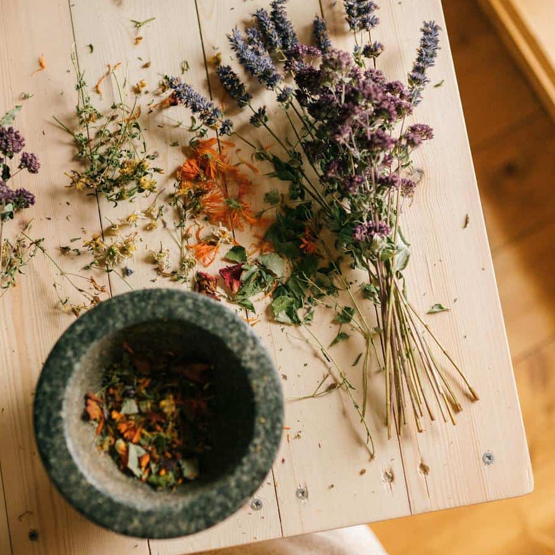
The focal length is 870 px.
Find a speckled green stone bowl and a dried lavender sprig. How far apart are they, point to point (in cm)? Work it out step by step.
Speckled green stone bowl: pixel (230, 412), depth ≈ 52.3 cm
Dried lavender sprig: pixel (424, 59), depth ≈ 56.3 cm
Gap across the image ≈ 25.5 cm
Depth gap = 56.3 - 52.3 = 4.0 cm
Straight-line distance = √(gap across the image² + depth gap²) = √(25.5² + 4.0²) = 25.8 cm
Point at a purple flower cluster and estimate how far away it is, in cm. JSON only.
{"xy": [351, 119], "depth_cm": 52.2}
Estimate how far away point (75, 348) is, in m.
0.484
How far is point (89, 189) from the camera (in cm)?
57.7
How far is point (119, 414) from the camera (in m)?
0.529
